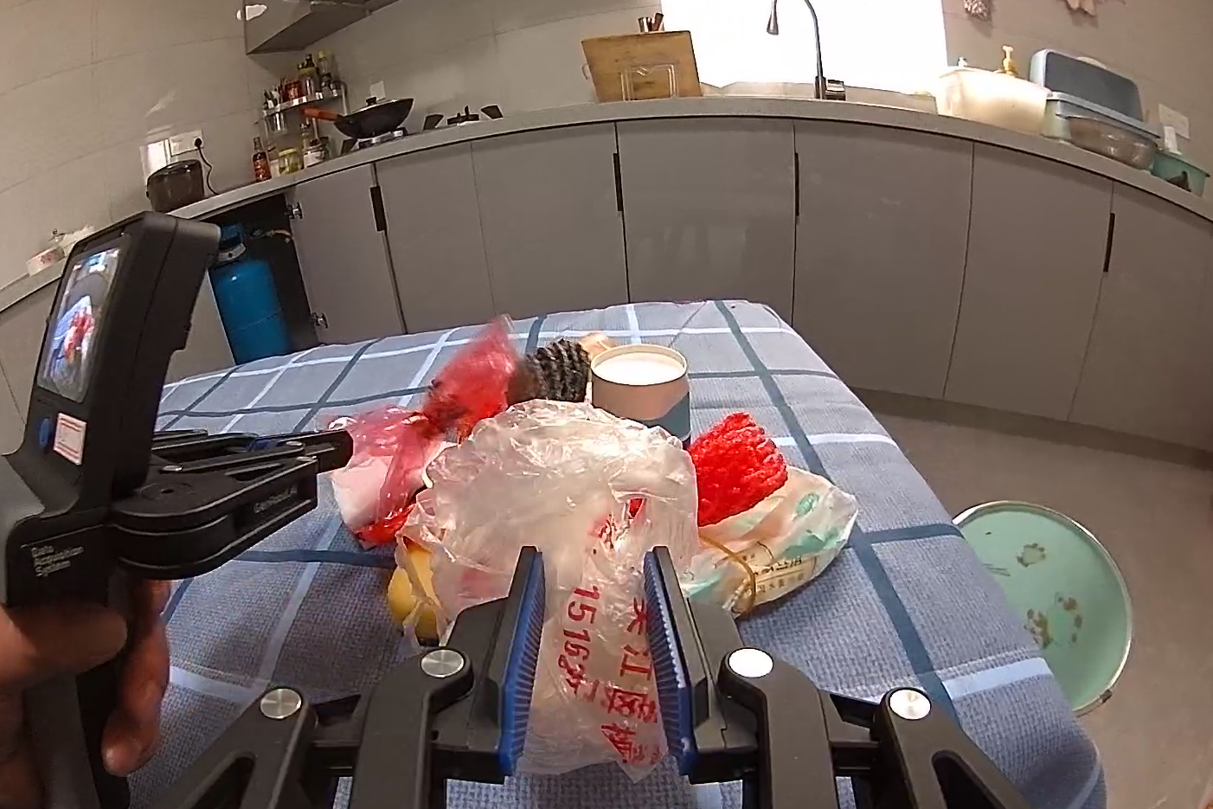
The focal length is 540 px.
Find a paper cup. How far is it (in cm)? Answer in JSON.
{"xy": [638, 381], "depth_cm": 27.0}
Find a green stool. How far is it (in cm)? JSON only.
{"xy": [1022, 548], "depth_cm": 38.6}
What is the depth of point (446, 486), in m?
0.137
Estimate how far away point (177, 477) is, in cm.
13.1
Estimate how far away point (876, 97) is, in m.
1.238
